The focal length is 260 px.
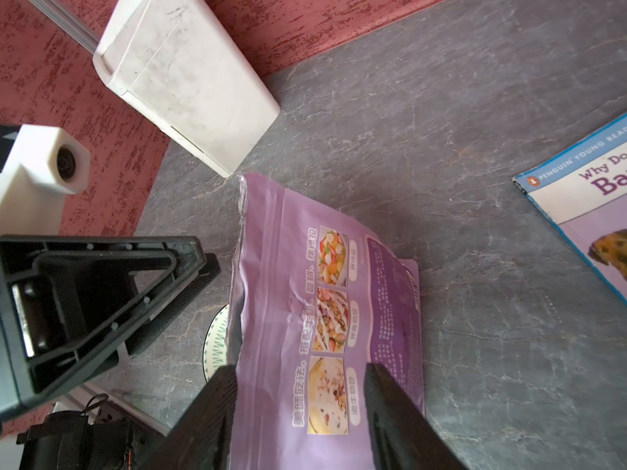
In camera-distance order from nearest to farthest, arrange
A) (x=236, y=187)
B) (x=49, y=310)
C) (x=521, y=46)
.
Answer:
(x=49, y=310) < (x=521, y=46) < (x=236, y=187)

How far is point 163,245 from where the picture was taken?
5.07 inches

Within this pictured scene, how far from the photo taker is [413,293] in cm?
27.7

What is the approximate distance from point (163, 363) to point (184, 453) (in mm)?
503

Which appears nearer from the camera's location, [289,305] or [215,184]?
[289,305]

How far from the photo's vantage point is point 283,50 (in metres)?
0.61

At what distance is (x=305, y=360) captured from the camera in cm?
15.3

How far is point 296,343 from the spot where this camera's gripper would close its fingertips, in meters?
0.06

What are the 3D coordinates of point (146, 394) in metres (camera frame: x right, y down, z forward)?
(-0.300, 0.265, 0.456)

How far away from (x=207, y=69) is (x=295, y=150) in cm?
19.6

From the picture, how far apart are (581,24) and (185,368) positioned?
2.350 ft

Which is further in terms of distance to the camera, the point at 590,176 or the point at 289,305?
the point at 590,176

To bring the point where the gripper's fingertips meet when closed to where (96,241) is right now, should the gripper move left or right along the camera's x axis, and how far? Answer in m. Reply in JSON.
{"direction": "left", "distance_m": 0.095}

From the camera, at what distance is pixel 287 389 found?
0.466ft

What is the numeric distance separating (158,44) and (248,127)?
195 mm

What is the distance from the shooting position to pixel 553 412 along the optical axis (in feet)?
0.79

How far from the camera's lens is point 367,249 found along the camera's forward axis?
211mm

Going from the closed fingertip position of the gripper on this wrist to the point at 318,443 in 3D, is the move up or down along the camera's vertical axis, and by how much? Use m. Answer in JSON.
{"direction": "down", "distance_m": 0.058}

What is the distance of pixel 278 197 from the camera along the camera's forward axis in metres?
0.17

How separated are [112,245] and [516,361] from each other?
337mm

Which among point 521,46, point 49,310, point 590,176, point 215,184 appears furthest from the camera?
point 215,184

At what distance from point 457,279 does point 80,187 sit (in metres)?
0.35

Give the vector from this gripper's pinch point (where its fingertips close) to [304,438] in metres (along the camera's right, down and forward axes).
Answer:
(0.001, 0.053, 0.047)

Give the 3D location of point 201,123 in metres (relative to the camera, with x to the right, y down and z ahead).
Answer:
(-0.207, -0.192, 0.471)

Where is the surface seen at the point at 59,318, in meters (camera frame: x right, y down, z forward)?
(-0.110, 0.034, 0.107)

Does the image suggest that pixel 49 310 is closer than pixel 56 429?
Yes

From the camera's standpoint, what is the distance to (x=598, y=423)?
9.04 inches
